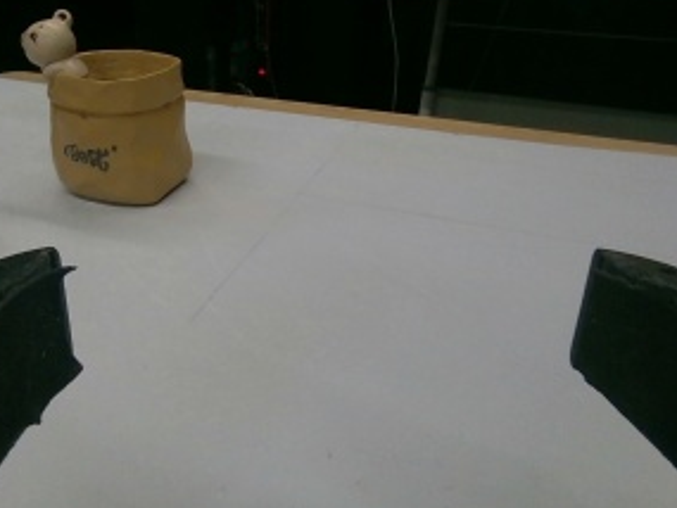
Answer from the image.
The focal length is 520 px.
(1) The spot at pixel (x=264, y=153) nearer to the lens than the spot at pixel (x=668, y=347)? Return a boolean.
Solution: False
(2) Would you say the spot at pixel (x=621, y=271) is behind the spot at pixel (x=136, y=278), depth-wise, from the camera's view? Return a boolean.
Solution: False
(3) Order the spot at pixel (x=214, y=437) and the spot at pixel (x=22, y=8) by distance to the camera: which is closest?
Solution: The spot at pixel (x=214, y=437).
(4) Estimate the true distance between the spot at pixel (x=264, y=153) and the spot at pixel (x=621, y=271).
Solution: Roughly 323 mm.
